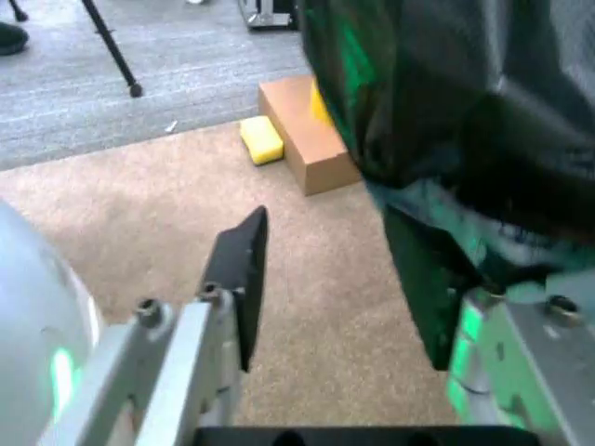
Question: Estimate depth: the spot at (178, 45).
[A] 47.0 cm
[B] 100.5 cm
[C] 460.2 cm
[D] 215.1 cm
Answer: [B]

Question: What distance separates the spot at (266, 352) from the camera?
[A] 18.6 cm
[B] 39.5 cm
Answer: [B]

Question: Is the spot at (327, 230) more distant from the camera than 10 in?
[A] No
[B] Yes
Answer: [B]

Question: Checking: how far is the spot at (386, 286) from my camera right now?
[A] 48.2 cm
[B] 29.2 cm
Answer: [A]

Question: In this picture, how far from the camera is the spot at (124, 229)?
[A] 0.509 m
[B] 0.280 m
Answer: [A]

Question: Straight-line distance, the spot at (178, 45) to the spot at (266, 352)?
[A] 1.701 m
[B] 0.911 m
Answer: [B]

